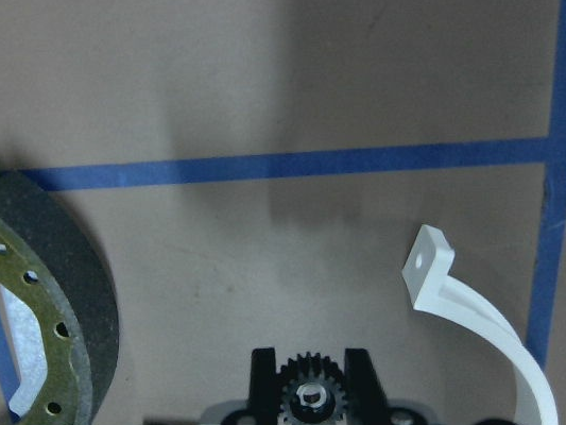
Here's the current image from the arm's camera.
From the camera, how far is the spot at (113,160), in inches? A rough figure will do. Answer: 8
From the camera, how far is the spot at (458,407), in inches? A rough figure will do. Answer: 9
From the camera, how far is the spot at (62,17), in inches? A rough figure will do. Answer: 7
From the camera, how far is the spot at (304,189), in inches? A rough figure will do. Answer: 8
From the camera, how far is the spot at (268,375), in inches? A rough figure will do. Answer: 6
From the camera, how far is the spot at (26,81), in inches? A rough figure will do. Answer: 7
